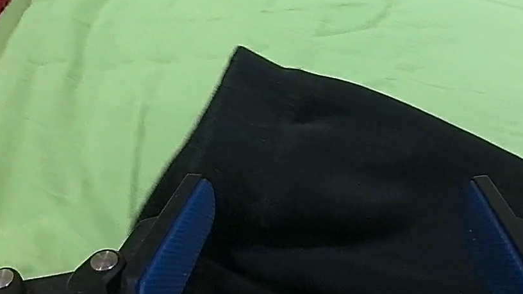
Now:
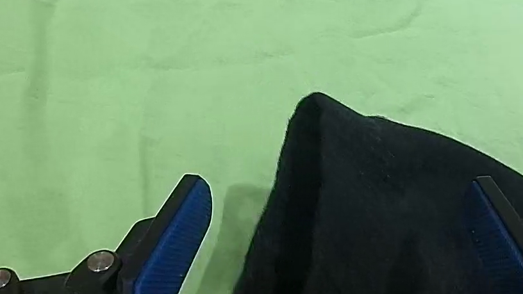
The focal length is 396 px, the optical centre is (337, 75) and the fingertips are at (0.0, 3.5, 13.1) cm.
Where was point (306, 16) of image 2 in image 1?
[278, 23]
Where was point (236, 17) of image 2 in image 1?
[221, 26]
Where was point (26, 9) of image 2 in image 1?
[70, 26]
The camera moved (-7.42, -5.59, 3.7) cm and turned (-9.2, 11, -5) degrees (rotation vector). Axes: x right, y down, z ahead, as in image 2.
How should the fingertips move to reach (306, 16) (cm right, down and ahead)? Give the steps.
In image 1: (278, 23)
Lens distortion: small
Corrected for the turn = (278, 23) rotated by (9.2, -11, 5) degrees = (201, -57)
Parallax in x = 201 - 306 = -105 px
Pixels from centre = 201 - 337 = -136 px
Depth = (focal length · move right - pixels from centre · move ahead) / parallax = (396 · (-7.42) - (-136) · 3.7) / (-105) = (-2938.32 - (-503.2)) / (-105) = -2435.12 / (-105) = 23.2 cm
Right of the camera = (x - centre x) · depth / focal length = (306 - 337) · 23.2 / 396 = -1.8 cm
Down from the camera = (y - centre y) · depth / focal length = (16 - 75) · 23.2 / 396 = -3.5 cm
From the fingertips = (right, down, depth) - fingertips = (-1.8, -3.5, 23.2) - (0.0, 3.5, 13.1) = (-1.8, -7.0, 10.1) cm
Would the fingertips close on that exact spot? no
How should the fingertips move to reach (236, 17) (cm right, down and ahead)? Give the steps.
In image 1: (221, 26)
Lens distortion: small
Corrected for the turn = (221, 26) rotated by (9.2, -11, 5) degrees = (134, -62)
Parallax in x = 134 - 236 = -102 px
Pixels from centre = 134 - 337 = -203 px
Depth = (focal length · move right - pixels from centre · move ahead) / parallax = (396 · (-7.42) - (-203) · 3.7) / (-102) = (-2938.32 - (-751.1)) / (-102) = -2187.22 / (-102) = 21.4 cm
Right of the camera ≈ -5.7 cm
Down from the camera ≈ -3.3 cm
From the fingertips = (right, down, depth) - fingertips = (-5.7, -3.3, 21.4) - (0.0, 3.5, 13.1) = (-5.7, -6.8, 8.3) cm
Would the fingertips close on that exact spot? no
